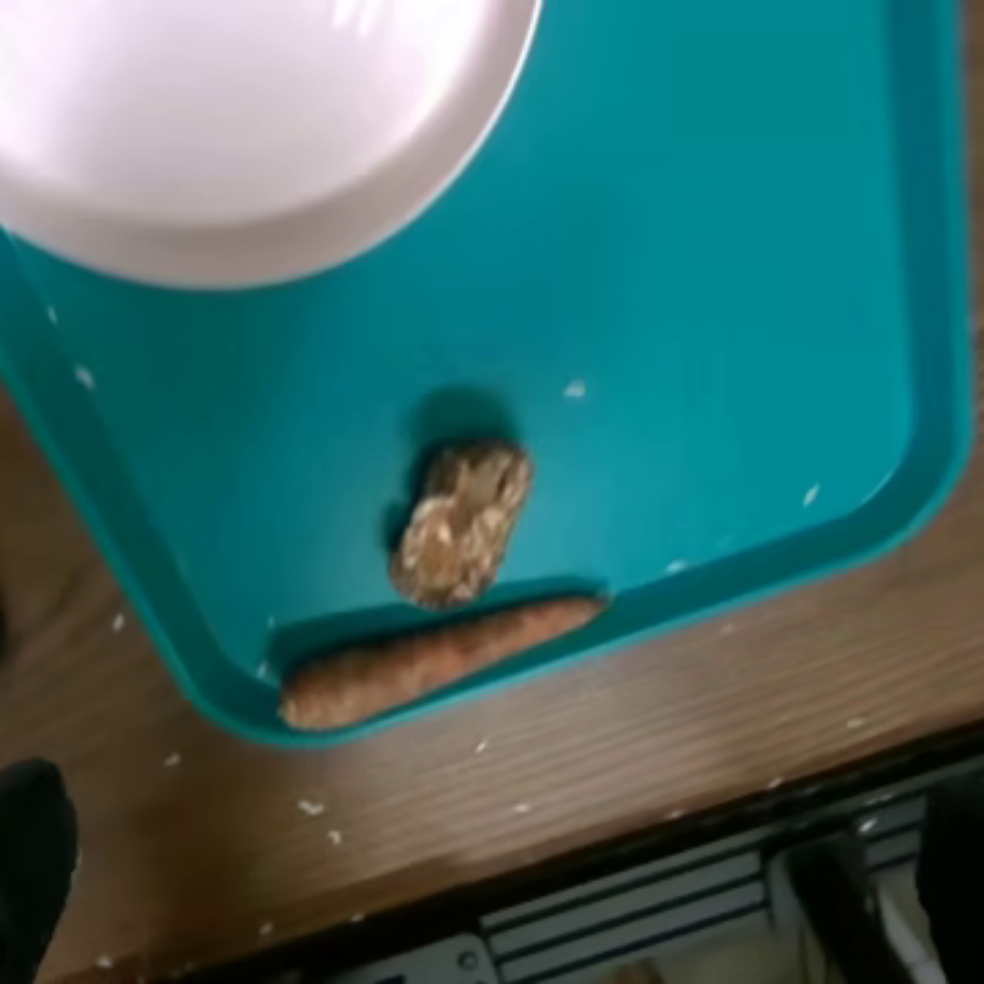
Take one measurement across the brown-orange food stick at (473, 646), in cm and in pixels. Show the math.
True size ~ 12.3 cm
Edges: (280, 707), (604, 605)
Size in the image = sqrt((604 - 280)**2 + (707 - 605)**2) = 340 px
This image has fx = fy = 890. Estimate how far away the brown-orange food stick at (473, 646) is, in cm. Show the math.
Depth = focal length * true size / size in the image = 890 * 12.3 / 340 = 32.2 cm
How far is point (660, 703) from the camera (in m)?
0.37
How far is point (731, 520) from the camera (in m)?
0.34
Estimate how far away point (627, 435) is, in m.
0.32
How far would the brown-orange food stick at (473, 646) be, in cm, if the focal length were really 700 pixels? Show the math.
Depth = focal length * true size / size in the image = 700 * 12.3 / 340 = 25.3 cm
